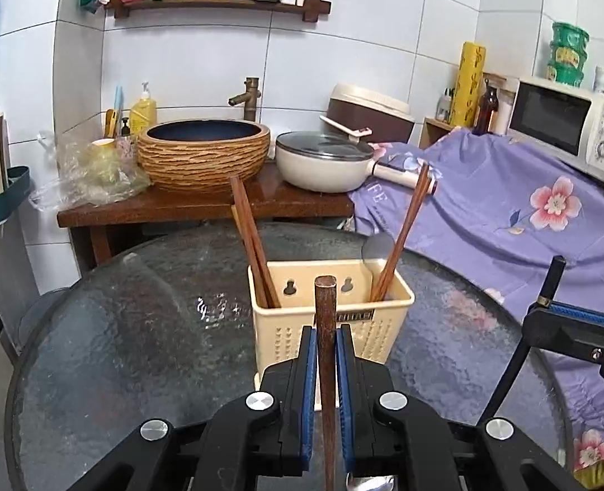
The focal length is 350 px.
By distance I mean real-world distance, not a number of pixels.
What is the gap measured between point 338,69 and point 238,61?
1.216 ft

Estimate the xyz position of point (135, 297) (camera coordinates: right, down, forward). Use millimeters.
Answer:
(-264, 80, 493)

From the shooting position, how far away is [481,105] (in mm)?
1038

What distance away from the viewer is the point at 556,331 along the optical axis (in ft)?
0.39

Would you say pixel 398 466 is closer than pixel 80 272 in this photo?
Yes

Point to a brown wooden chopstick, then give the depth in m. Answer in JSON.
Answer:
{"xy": [325, 374], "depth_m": 0.120}

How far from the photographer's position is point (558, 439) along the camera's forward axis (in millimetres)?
294

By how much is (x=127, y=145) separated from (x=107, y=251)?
0.34 m

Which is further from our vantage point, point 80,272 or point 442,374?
point 80,272

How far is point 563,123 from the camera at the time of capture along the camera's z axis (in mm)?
782

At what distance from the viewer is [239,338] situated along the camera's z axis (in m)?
0.45

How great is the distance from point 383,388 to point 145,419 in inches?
13.32

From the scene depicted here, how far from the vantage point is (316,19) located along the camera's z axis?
1021 mm

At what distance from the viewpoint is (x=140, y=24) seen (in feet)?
2.96

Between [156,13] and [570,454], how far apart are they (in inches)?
58.44

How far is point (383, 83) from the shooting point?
4.030ft

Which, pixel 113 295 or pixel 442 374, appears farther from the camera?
pixel 113 295

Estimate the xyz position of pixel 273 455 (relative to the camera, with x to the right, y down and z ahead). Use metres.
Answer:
(-0.007, 0.047, 0.067)
